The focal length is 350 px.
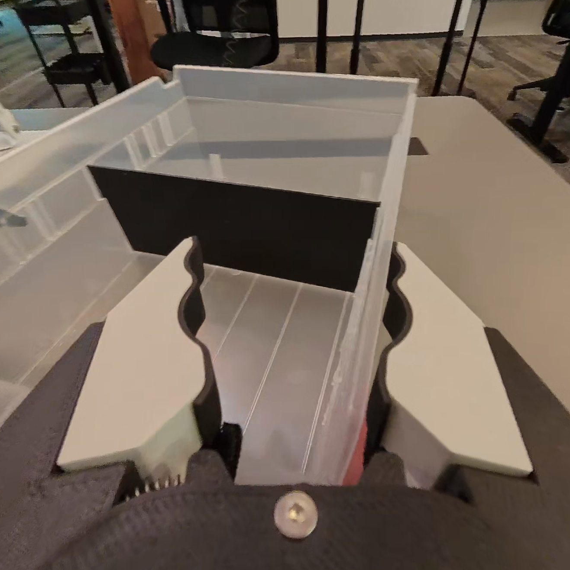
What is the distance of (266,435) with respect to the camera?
0.182m

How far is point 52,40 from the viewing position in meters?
4.298

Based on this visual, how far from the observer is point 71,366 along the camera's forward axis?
0.079m

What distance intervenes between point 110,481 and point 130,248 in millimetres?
246

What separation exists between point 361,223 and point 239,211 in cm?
7.4

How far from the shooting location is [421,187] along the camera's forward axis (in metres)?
0.344

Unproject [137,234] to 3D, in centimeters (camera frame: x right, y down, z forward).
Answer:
(-11.1, -3.8, 26.5)

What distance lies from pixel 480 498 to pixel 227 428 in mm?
146

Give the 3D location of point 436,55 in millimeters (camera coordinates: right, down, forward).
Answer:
(1511, -2283, 3361)

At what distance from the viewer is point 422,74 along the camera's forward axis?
9.805ft

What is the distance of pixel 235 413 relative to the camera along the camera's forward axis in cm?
19.0

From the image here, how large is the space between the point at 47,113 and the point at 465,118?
60.6 centimetres

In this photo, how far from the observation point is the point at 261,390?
19.9cm

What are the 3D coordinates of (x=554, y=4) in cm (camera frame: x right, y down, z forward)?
(165.2, -171.6, 204.1)

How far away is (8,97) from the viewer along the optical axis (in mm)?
2846

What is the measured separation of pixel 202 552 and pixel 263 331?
0.179 metres

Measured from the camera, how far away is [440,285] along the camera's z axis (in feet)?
0.340
